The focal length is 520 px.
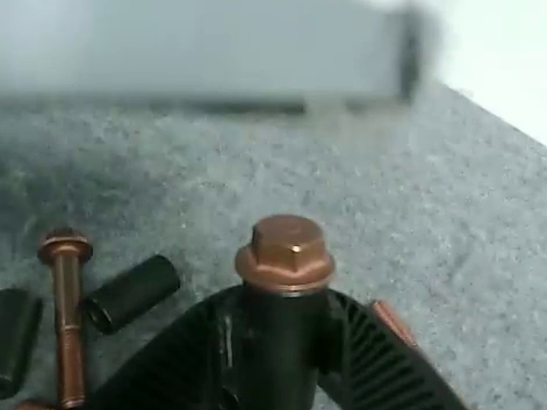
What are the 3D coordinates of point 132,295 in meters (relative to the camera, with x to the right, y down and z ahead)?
(-0.054, 0.035, 0.206)

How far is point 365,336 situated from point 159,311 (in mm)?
130

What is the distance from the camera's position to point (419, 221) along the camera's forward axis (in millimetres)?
300

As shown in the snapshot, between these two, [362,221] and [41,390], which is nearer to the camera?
[41,390]

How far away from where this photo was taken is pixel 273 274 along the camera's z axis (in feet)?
0.331

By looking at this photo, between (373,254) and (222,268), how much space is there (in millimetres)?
81

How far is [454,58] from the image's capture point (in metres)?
0.434

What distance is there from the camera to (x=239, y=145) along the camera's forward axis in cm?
31.1

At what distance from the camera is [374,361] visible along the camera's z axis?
0.098 m

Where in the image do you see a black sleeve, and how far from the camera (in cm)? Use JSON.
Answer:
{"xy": [280, 357], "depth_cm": 10.6}

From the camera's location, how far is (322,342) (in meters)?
0.110

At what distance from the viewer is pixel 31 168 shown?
258 mm

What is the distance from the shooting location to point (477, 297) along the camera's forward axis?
266mm

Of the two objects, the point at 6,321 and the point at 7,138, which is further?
the point at 7,138

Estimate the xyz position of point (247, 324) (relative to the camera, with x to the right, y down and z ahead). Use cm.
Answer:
(-0.5, 2.4, 10.5)

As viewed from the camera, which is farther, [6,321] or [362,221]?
[362,221]

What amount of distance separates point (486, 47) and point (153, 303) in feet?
1.122

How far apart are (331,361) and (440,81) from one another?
1.281 ft

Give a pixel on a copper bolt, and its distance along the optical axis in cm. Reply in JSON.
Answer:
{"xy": [283, 252], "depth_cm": 10.0}
